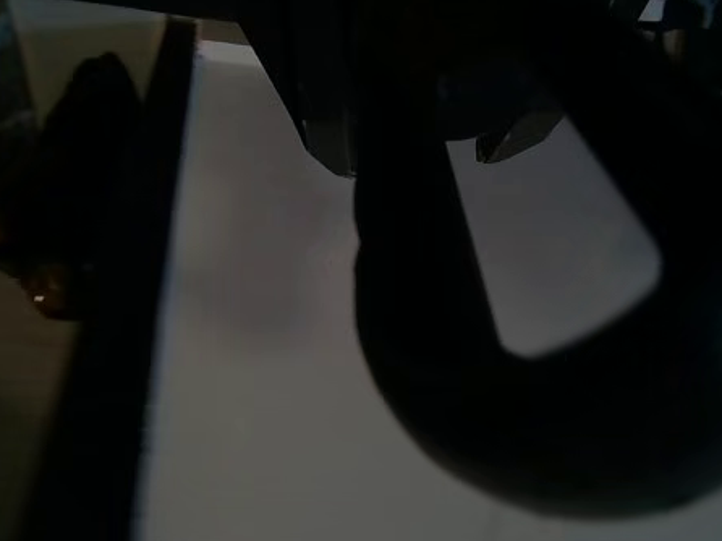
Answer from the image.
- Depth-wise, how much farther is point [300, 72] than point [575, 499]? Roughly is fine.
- It's 38 millimeters farther away.
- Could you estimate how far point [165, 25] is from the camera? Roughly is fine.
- 615 millimeters or so.
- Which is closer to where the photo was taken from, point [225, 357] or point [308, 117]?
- Point [308, 117] is nearer.
